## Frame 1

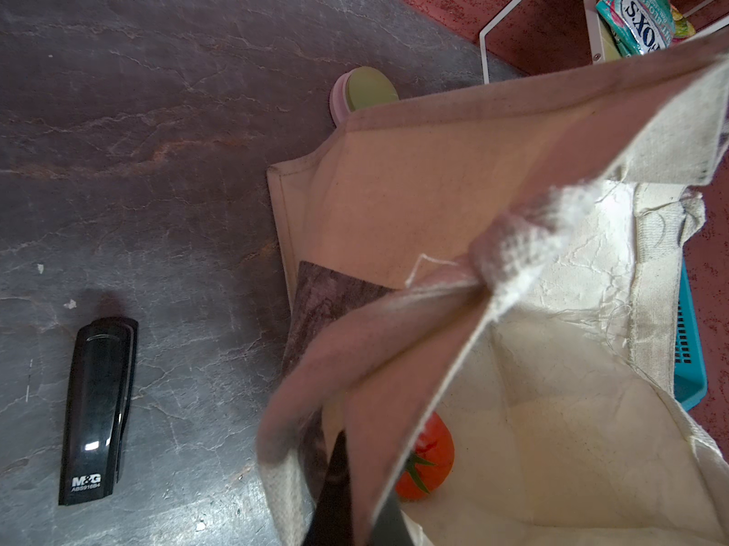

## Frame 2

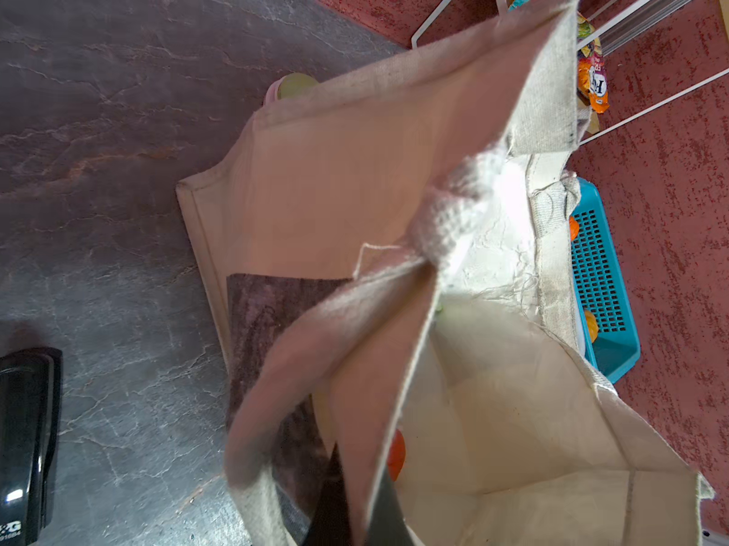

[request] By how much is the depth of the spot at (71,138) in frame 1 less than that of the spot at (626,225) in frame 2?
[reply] 17.4 inches
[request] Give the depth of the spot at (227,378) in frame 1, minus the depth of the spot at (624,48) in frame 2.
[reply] -15.4 inches
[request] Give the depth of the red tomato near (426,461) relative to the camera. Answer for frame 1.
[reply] 10.3 inches
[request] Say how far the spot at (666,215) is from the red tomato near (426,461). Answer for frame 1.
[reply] 9.8 inches
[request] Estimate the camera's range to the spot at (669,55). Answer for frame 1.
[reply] 2.8 inches
